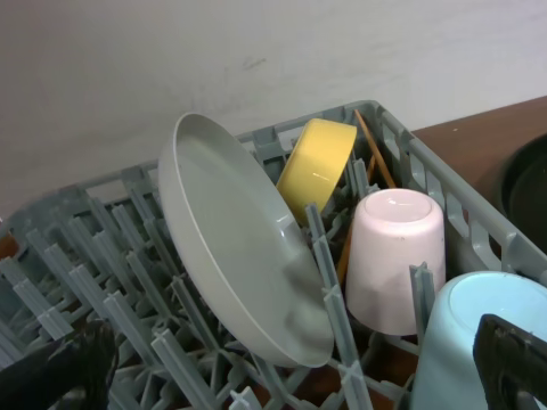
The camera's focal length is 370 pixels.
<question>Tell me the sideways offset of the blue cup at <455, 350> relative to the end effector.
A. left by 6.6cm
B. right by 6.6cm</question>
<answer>B.</answer>
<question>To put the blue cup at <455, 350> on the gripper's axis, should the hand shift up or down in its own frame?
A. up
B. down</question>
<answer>B.</answer>
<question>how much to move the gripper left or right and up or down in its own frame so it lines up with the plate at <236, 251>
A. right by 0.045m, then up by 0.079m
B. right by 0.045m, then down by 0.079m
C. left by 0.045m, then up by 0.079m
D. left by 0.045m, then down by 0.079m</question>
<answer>D.</answer>
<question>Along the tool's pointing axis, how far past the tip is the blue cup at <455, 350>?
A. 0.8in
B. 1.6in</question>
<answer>B.</answer>
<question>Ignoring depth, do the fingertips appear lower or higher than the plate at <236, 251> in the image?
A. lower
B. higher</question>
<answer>A.</answer>
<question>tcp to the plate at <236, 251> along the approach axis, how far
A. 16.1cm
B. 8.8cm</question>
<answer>A.</answer>
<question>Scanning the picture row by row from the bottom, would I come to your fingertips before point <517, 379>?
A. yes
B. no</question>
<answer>B.</answer>
